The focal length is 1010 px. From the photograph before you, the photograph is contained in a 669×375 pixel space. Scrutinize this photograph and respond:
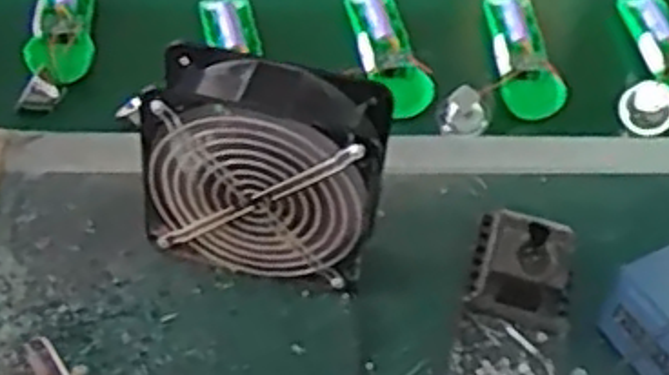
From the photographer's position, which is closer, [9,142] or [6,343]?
[6,343]

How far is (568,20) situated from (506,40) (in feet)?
1.087

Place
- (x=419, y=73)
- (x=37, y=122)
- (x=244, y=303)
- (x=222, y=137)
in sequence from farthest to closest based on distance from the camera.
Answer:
1. (x=419, y=73)
2. (x=37, y=122)
3. (x=244, y=303)
4. (x=222, y=137)

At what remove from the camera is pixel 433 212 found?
2.352ft

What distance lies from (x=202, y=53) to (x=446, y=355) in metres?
0.236

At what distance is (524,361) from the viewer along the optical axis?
632mm

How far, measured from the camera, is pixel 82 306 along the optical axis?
1.986 ft

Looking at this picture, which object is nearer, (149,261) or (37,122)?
(149,261)

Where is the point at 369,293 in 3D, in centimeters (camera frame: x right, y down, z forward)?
(2.3, 6.9, 65.6)

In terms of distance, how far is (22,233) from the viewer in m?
0.630

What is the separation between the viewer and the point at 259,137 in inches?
22.49

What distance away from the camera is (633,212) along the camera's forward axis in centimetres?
72.3

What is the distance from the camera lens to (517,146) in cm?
78.0

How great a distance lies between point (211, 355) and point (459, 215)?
0.213 m

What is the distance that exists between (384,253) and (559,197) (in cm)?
15.2

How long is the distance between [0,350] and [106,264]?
0.275ft

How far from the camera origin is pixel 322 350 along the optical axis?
2.033 ft

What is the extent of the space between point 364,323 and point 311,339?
37 mm

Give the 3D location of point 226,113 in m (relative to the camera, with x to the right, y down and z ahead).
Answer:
(-0.060, -0.041, 0.566)

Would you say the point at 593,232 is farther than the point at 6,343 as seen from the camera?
Yes

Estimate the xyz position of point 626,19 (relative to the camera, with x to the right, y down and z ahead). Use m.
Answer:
(0.263, -0.152, 0.908)

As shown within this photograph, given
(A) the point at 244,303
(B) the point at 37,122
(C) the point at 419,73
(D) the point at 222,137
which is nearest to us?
(D) the point at 222,137

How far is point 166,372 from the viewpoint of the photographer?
1.928ft
